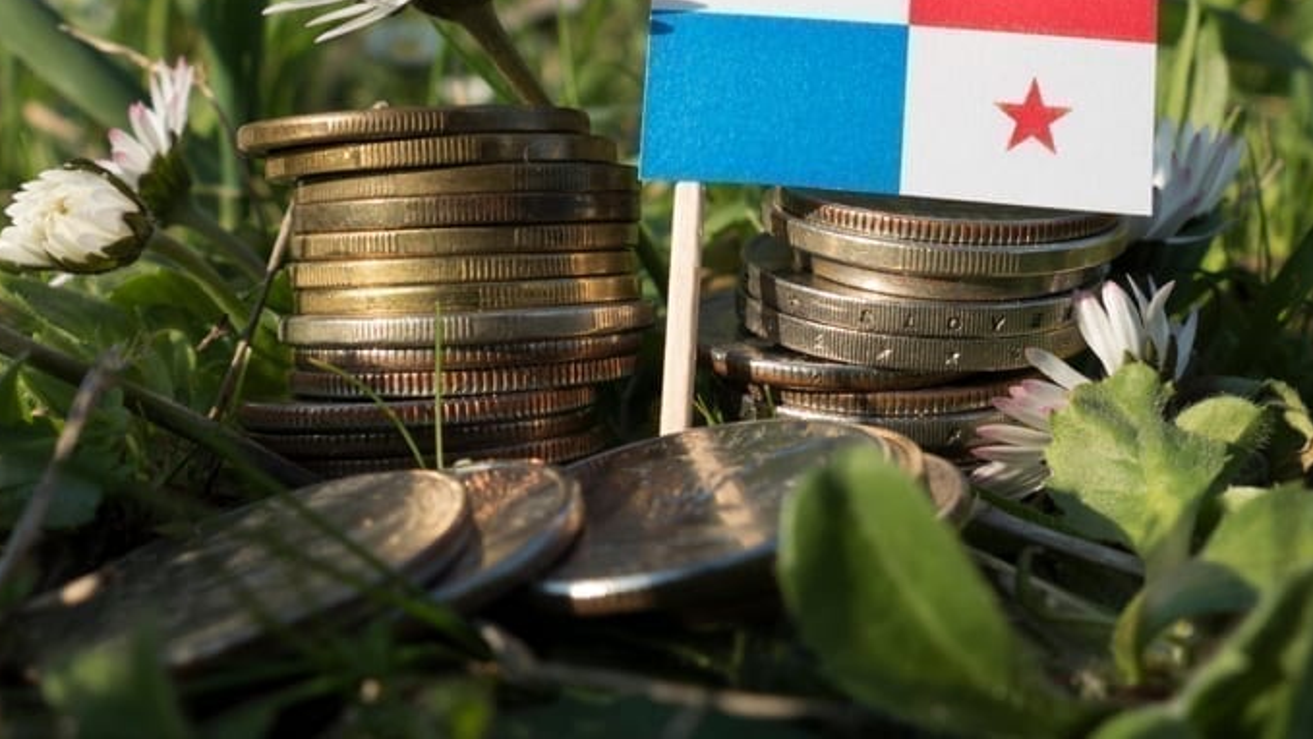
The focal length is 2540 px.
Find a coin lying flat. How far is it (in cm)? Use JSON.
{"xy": [258, 569], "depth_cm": 13.8}
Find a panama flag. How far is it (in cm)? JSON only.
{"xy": [904, 28], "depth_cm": 16.6}
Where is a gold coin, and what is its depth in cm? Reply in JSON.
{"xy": [466, 327], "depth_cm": 15.8}
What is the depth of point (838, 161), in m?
0.165
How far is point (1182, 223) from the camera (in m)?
0.180
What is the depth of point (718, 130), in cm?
16.5
